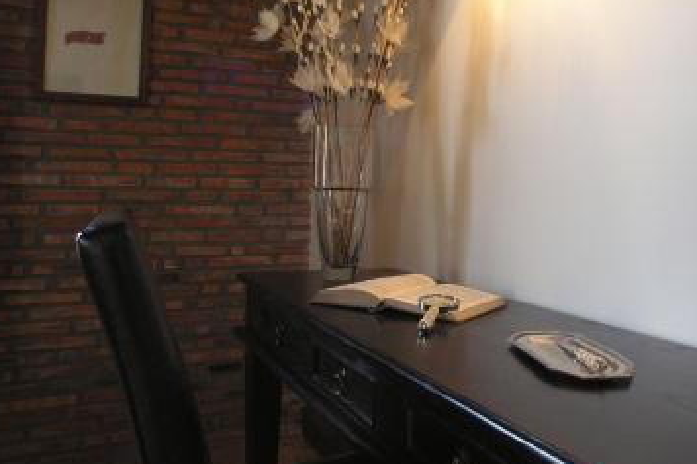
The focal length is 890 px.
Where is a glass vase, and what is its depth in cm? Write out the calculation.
Position in the image: (341, 196)
Edges: (339, 280), (343, 128)
Apparent span = √((343 - 339)² + (280 - 128)²) = 152 px
Actual span ≈ 32.3 cm
Depth = focal length × actual span / apparent span = 890 × 32.3 / 152 = 189.1 cm
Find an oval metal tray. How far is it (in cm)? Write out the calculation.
Position in the image: (572, 355)
Edges: (510, 337), (633, 372)
Apparent span = √((633 - 510)² + (372 - 337)²) = 128 px
Actual span ≈ 16.8 cm
Depth = focal length × actual span / apparent span = 890 × 16.8 / 128 = 116.8 cm
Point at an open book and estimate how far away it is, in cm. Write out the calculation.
Position in the image: (408, 296)
Edges: (318, 292), (504, 302)
Apparent span = √((504 - 318)² + (302 - 292)²) = 186 px
Actual span ≈ 31.7 cm
Depth = focal length × actual span / apparent span = 890 × 31.7 / 186 = 151.7 cm
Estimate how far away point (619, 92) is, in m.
1.486
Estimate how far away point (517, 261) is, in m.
1.733
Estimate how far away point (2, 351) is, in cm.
247.4
